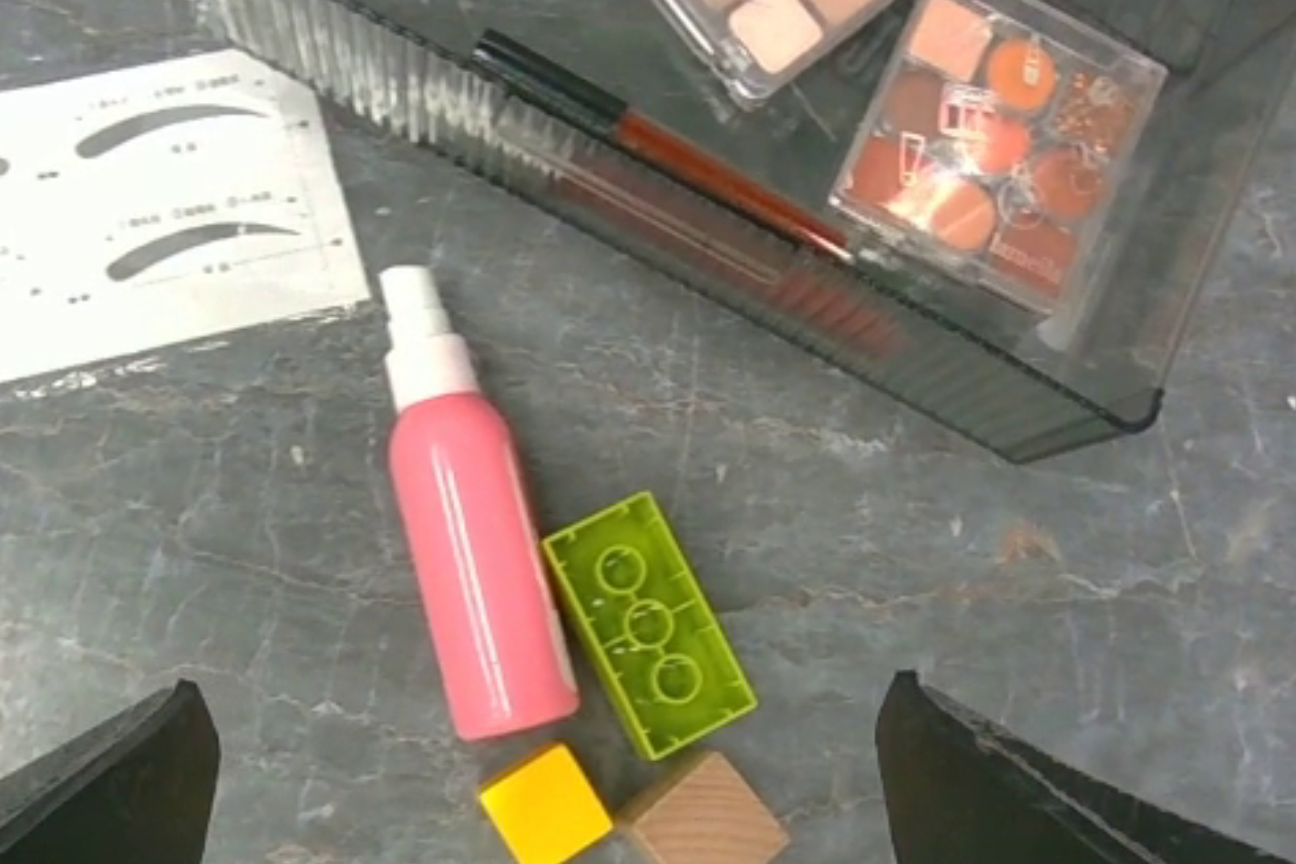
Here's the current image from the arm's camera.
**Question:** To drag a selection box from the center of the eyeshadow palette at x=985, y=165 to the center of the wooden block at x=704, y=832 in top-origin pixel coordinates, would the y displacement be negative or positive?
**Answer:** positive

**Question:** Which way in the image should the pink spray tube be dragged so it ends up nearer the eyeshadow palette, left or right?
**Answer:** right

**Question:** Scanning the image from left to right, is the green brick at x=646, y=627 passed before the eyeshadow palette?
**Answer:** yes

**Question:** If each had a box made to fit it snugly and you swapped their boxes, which would rattle around loosely, the eyeshadow palette or the wooden block at x=704, y=832?
**Answer:** the wooden block

**Question:** If the eyeshadow palette and the wooden block at x=704, y=832 were moved into a crowded drawer, which would need the larger clear patch, the wooden block at x=704, y=832 or the eyeshadow palette?
**Answer:** the eyeshadow palette

**Question:** From the camera's view, which way should the pink spray tube be slid if it is meant to get closer to the wooden block at x=704, y=832 sideways: right or left?
**Answer:** right

